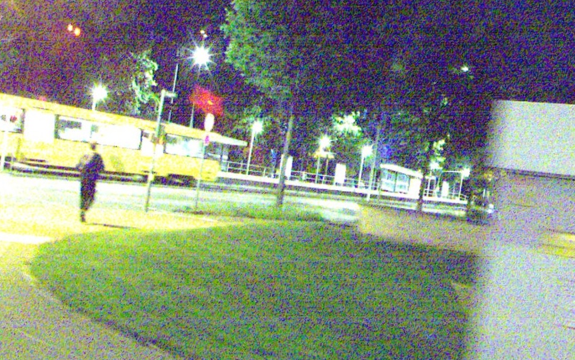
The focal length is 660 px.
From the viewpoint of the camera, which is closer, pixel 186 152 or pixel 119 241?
pixel 119 241

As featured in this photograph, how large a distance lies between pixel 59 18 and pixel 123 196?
53.2 meters

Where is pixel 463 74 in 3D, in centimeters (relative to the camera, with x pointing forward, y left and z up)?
(3682, -992, 568)

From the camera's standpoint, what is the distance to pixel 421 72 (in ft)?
123

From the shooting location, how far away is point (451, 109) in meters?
35.5

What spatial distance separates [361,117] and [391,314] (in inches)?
887

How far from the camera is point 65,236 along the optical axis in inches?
452

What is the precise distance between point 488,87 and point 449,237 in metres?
31.2

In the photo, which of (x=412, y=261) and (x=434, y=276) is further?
(x=412, y=261)

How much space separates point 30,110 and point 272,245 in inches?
1066

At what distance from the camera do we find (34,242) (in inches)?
408

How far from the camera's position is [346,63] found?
79.0 feet

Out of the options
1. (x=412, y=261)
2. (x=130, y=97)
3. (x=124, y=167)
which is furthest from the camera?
(x=130, y=97)

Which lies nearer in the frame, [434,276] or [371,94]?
[434,276]

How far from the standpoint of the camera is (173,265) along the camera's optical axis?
7.62 metres

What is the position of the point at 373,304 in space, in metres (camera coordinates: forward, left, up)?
(6.22, -0.82, -1.14)

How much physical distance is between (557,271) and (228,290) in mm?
4017

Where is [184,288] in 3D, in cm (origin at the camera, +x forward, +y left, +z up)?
(667, 104, -106)

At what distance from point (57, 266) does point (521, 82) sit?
42878 mm

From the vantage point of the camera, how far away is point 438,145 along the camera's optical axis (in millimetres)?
38112

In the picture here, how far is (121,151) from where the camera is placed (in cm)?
3662

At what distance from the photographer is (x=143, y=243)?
9672mm

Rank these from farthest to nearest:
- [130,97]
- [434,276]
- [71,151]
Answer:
[130,97], [71,151], [434,276]
